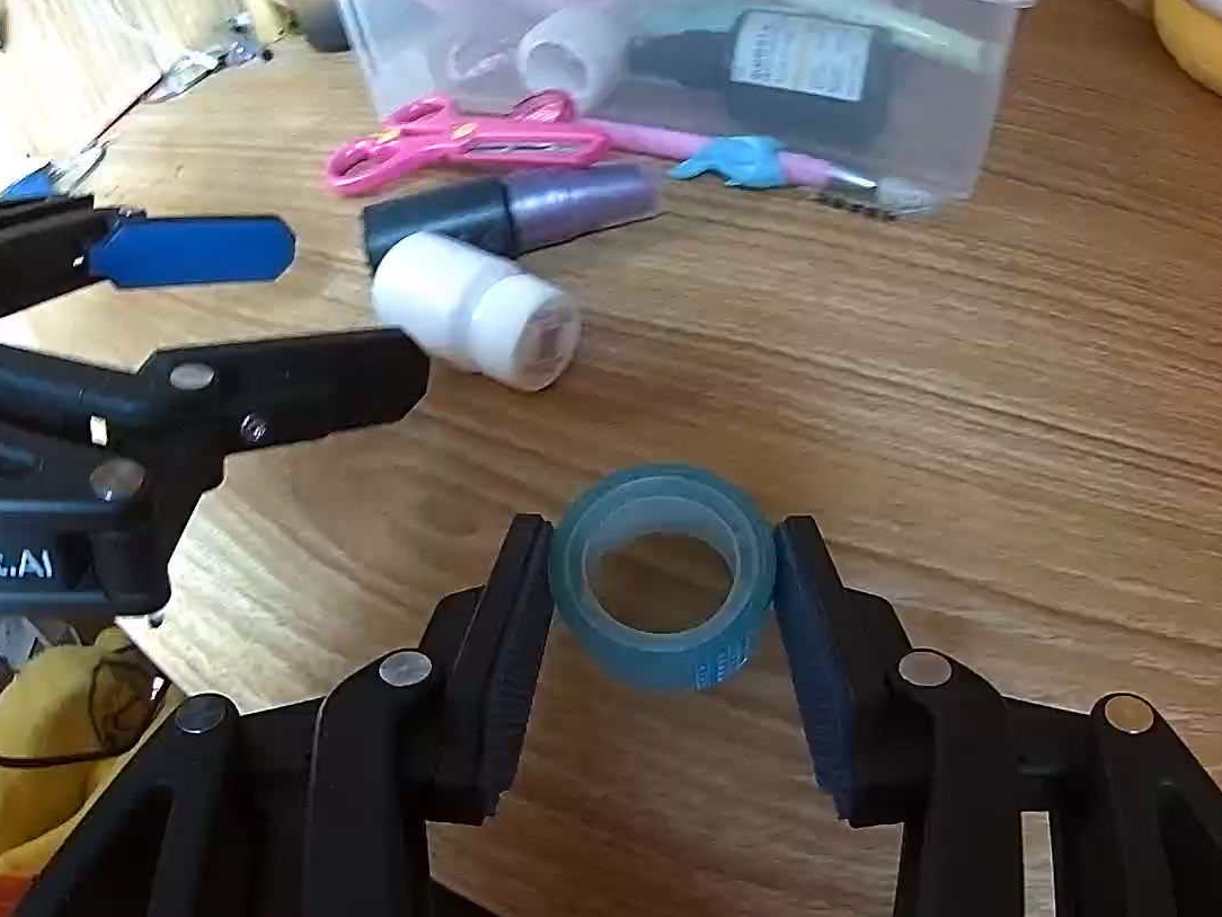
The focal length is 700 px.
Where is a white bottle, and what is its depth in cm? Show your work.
Pixel: (467, 307)
Endpoints: (453, 363), (498, 257)
Size in pixels = sqrt((498 - 453)**2 + (363 - 257)**2) = 115 px
Physical size ~ 2.7 cm
Distance from the camera = focal length * physical size / size in pixels = 700 * 2.7 / 115 = 16.4 cm
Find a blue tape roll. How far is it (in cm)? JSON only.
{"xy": [661, 495], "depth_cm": 12.2}
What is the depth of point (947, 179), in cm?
20.2
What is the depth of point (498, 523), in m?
0.15
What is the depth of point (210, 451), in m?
0.09
